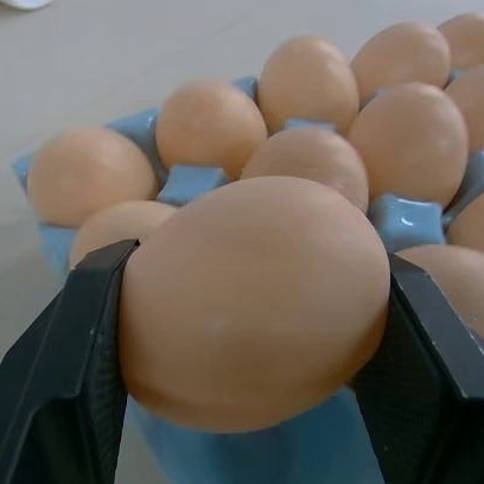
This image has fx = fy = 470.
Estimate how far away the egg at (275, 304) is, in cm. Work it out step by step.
Actual size ≈ 4.3 cm
Opposite edges: (120, 304), (387, 304)
Size in the image = 387 - 120 = 267 px
Distance from the camera = focal length * actual size / size in the image = 470 * 4.3 / 267 = 7.6 cm
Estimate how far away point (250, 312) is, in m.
0.069
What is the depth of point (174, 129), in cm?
15.1
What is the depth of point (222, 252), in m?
0.073
